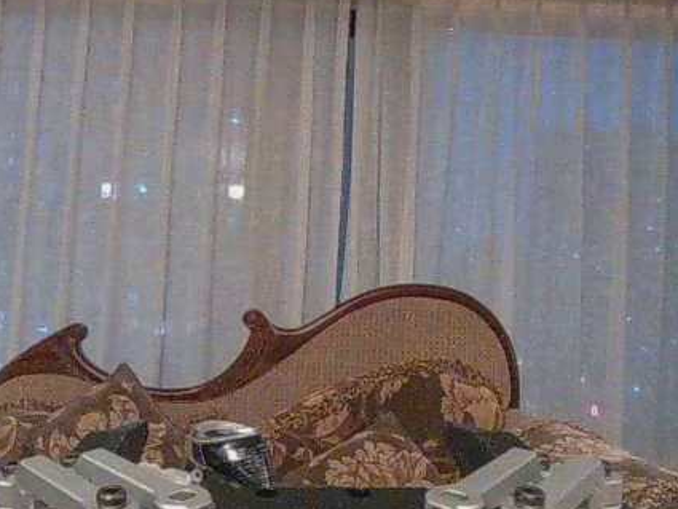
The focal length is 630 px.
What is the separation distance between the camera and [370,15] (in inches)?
107.36

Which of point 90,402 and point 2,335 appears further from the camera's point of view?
point 2,335

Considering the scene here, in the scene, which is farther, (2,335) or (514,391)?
(2,335)

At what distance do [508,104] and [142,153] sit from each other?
1.541 metres

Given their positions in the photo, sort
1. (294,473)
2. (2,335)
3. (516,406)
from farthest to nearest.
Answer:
(2,335), (516,406), (294,473)

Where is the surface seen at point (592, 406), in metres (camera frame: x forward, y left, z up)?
(2.608, -1.016, -0.616)

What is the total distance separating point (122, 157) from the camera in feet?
8.369

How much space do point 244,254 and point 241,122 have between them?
1.811ft

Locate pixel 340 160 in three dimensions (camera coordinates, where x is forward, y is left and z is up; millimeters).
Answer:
(2634, 0, 388)

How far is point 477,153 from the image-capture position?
270.2cm

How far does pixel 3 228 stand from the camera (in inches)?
98.03

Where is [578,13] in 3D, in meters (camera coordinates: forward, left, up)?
(2.809, -0.997, 1.013)

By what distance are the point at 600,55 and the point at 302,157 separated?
4.358ft

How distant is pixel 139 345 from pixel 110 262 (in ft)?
1.202

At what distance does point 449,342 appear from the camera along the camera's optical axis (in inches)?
75.72

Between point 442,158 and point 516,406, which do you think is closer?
point 516,406

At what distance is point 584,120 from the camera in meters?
2.755

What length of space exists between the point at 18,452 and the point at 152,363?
1000mm

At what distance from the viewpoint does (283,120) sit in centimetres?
261.7

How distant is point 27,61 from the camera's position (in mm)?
2559

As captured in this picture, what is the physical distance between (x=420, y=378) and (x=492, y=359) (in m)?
0.346

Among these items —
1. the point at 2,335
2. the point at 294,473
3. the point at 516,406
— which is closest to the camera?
the point at 294,473

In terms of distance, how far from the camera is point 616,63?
110.05 inches
